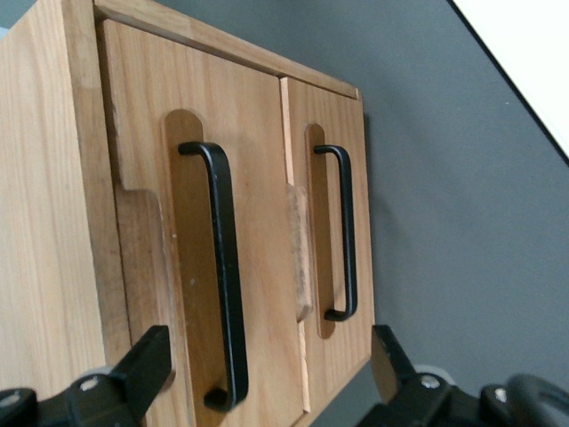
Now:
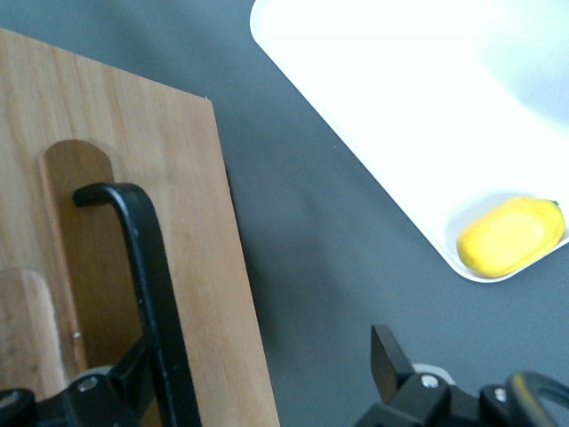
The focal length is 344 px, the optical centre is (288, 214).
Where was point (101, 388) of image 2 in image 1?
on the gripper
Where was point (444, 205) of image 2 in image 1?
out of view
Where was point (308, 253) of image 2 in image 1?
[450, 213]
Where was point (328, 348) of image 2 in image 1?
[453, 310]
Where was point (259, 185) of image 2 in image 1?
[406, 136]
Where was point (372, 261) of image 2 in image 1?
[529, 230]
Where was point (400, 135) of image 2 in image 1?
out of view
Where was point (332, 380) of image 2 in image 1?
[450, 341]
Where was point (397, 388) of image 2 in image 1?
on the gripper
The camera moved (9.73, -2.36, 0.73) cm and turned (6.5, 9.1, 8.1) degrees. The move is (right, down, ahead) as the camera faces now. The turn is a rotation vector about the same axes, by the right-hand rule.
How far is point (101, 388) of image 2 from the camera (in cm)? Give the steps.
Same point in image 1: it moves with the camera, so can't triangulate
Estimated depth ≈ 9.5 cm
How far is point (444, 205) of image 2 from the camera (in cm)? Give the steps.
Same point in image 1: out of view, so can't triangulate
Estimated depth ≈ 32.1 cm
